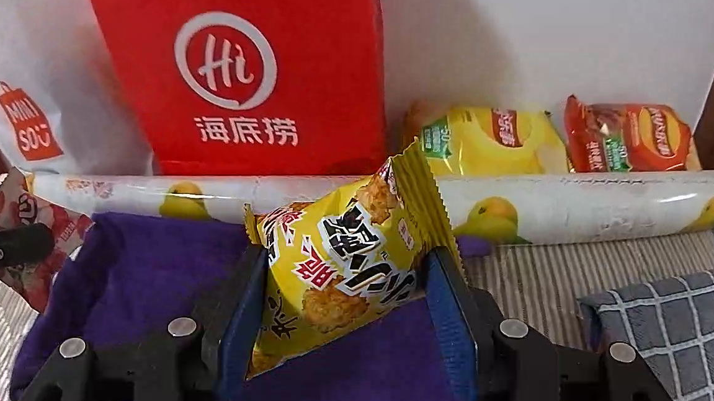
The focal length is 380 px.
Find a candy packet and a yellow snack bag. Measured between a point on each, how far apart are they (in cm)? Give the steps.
Candy packet: at (35, 284), depth ≈ 14.4 cm
Yellow snack bag: at (345, 254), depth ≈ 9.7 cm
Offset across the image ≈ 17.2 cm
Depth offset = 14.4 - 9.7 = 4.7 cm
Total distance = √(offset across the image² + depth offset²) = √(17.2² + 4.7²) = 17.8 cm
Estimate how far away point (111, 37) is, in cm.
26.2
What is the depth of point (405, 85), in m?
0.404
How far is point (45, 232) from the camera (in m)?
0.154
